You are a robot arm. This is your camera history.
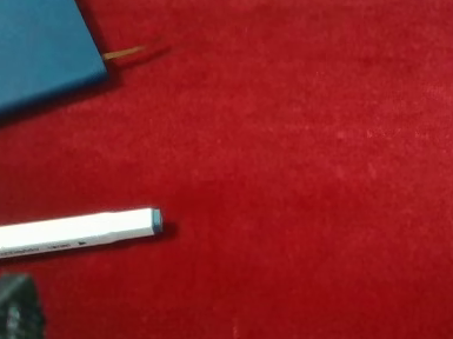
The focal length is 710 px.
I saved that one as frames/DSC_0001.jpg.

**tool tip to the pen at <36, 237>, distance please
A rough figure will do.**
0.32 metres.

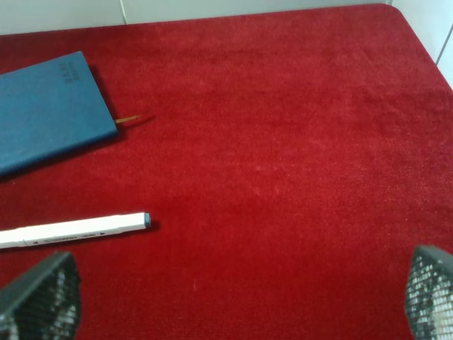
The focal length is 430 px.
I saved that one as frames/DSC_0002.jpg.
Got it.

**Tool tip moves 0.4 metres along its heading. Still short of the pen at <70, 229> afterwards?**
No.

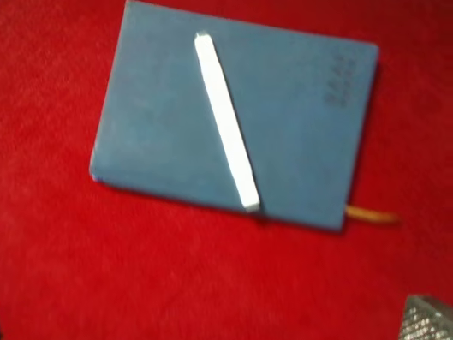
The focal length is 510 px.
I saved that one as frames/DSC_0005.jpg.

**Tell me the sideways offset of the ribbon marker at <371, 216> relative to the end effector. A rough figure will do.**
Right: 0.16 metres.

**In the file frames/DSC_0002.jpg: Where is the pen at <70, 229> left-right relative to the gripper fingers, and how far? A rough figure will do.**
Left: 0.15 metres.

